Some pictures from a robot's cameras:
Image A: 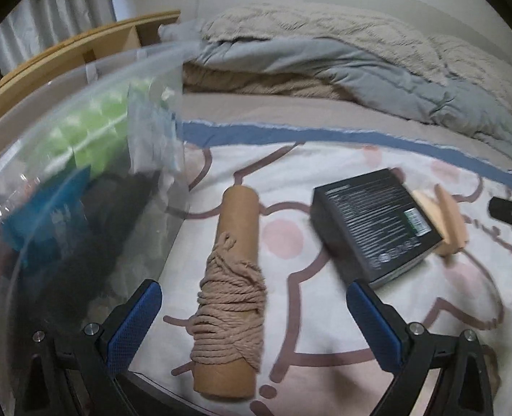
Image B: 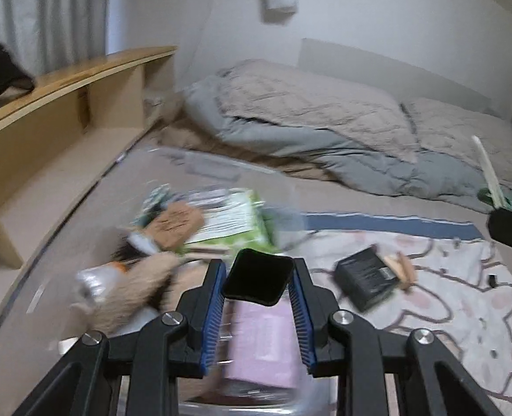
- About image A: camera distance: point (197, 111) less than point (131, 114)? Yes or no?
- No.
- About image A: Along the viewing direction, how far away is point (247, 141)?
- 339 mm.
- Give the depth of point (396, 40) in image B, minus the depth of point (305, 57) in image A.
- 518 mm.
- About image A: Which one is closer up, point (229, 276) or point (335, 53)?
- Point (229, 276).
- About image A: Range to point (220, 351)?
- 124 mm.
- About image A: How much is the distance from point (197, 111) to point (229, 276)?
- 438 mm.
